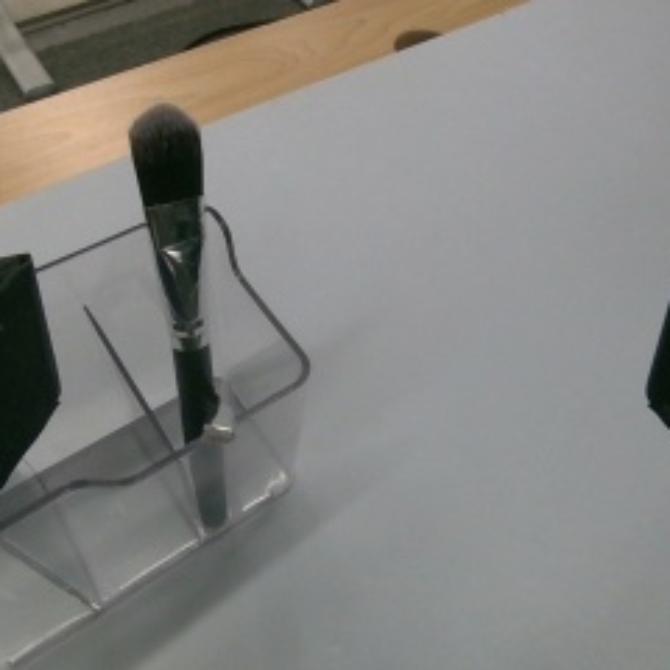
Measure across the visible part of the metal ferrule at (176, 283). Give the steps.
Physical size ≈ 4.4 cm
Edge pixels: (174, 202), (178, 347)
Size in pixels = √((178 − 174)² + (347 − 202)²) = 145 px
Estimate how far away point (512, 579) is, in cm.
22.2
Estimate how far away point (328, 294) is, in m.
0.289
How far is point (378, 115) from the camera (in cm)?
36.5
